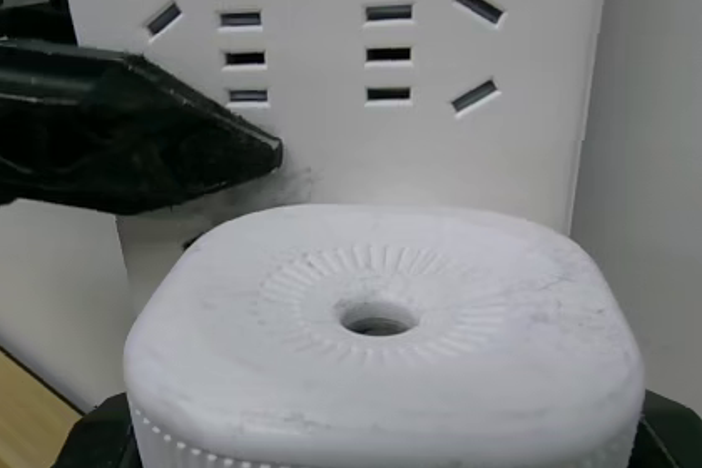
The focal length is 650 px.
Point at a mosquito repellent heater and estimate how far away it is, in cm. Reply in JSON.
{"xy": [381, 428], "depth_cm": 5.9}
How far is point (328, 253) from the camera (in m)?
0.090
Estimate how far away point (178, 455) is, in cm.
6.4
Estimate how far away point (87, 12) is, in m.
0.118
